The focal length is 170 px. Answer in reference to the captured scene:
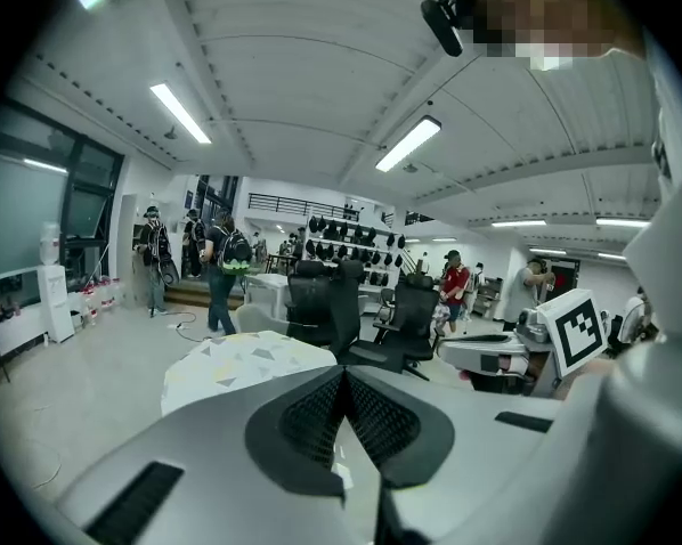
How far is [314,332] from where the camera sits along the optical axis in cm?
160.1

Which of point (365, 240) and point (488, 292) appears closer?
point (365, 240)

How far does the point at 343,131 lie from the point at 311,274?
201.8 centimetres

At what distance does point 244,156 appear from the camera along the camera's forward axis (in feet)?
8.419

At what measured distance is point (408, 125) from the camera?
5.143 feet

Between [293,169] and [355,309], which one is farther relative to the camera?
[293,169]

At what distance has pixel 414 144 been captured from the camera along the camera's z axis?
155.1 centimetres

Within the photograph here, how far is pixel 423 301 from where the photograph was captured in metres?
1.793

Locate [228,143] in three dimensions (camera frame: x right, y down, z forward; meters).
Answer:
(-1.876, -2.171, 2.225)

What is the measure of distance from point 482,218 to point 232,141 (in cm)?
593.3

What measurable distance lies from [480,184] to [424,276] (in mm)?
2117

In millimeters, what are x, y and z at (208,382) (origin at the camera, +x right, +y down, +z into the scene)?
(-473, 380, 455)

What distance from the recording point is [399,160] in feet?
6.372

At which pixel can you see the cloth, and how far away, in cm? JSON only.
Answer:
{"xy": [242, 359], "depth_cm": 63.2}

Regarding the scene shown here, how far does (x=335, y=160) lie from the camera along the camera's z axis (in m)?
2.870

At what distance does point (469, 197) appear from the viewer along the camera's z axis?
3067mm

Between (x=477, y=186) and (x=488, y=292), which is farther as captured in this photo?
(x=488, y=292)

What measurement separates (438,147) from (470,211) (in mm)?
2714
